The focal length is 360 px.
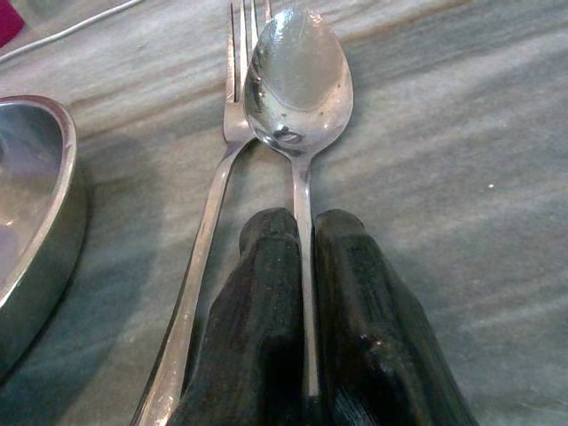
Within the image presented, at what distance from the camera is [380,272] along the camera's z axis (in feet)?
0.230

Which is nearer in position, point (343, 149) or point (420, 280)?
point (420, 280)

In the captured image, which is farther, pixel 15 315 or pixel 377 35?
pixel 377 35

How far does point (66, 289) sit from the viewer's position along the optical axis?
0.379 feet

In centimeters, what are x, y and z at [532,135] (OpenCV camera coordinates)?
(7.1, -2.1, 10.4)

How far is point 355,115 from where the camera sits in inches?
4.95

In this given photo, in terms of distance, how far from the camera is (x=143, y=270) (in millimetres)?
111

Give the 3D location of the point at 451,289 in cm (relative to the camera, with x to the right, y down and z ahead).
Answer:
(4.0, 2.0, 8.7)

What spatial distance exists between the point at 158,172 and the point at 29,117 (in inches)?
2.20

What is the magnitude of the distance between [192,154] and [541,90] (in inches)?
4.60

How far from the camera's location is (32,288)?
0.097m

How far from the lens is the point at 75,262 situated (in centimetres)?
12.1

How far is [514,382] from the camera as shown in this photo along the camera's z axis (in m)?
0.074

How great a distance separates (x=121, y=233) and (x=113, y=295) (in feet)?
0.075

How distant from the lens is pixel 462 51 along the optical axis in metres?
0.127

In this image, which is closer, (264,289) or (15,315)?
(264,289)

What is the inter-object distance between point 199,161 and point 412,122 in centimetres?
7.5
